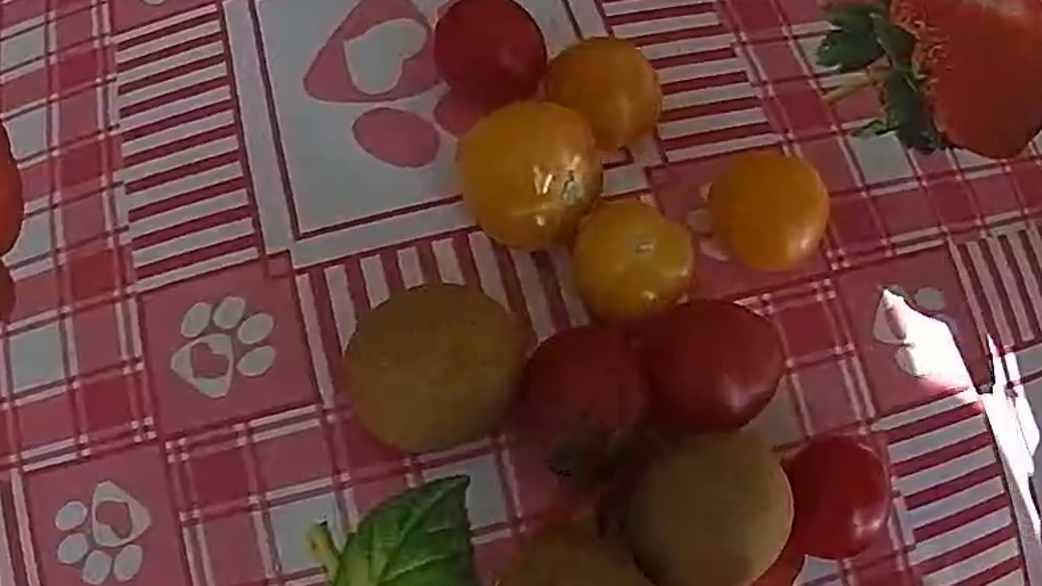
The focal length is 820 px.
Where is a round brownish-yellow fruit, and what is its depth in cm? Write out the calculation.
Position in the image: (432, 360)
Edge pixels: (403, 451), (458, 285)
Apparent span = √((458 − 403)² + (451 − 285)²) = 175 px
Real span ≈ 2.6 cm
Distance = focal length × real span / apparent span = 820 × 2.6 / 175 = 12.2 cm
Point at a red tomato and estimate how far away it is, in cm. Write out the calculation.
Position in the image: (714, 360)
Edge pixels: (703, 300), (722, 430)
Apparent span = √((722 − 703)² + (430 − 300)²) = 131 px
Real span ≈ 2.0 cm
Distance = focal length × real span / apparent span = 820 × 2.0 / 131 = 12.5 cm
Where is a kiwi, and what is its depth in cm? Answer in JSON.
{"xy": [706, 516], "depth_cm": 11.1}
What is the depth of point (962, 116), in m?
0.144
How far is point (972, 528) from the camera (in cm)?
12.7
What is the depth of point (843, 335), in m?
0.135
